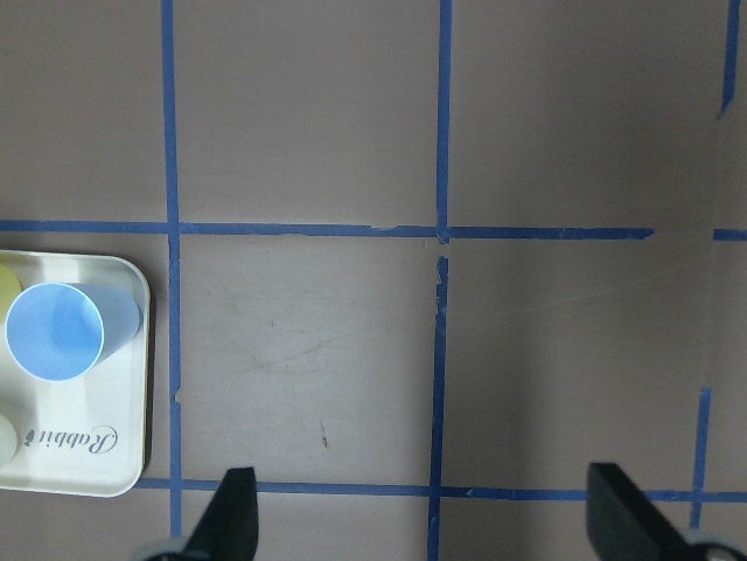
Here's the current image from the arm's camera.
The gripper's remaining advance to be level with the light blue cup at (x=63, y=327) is 30.5 cm.
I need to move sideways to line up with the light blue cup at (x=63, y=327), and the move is 28.3 cm to the left.
